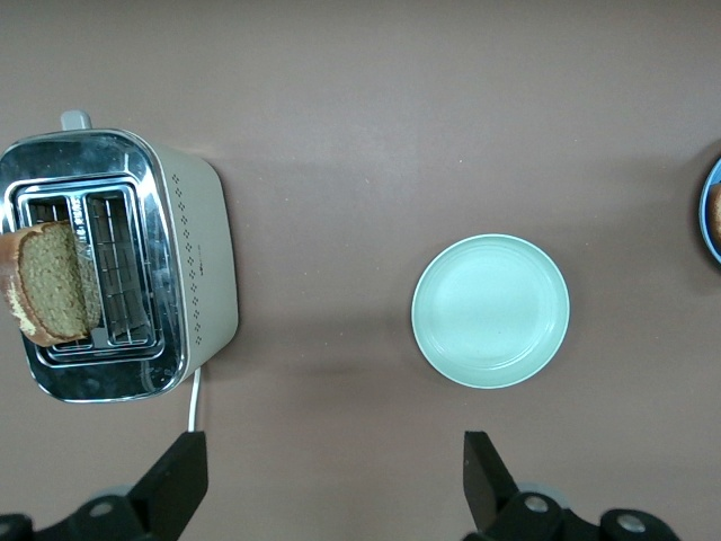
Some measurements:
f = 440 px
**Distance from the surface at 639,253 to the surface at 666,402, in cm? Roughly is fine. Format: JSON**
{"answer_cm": 21}

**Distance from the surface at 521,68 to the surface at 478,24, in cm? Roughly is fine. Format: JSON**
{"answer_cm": 7}

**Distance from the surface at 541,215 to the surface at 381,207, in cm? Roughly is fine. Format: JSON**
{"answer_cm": 20}

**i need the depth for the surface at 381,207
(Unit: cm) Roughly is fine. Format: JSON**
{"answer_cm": 56}

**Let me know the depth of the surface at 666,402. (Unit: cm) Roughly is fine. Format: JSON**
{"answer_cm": 58}

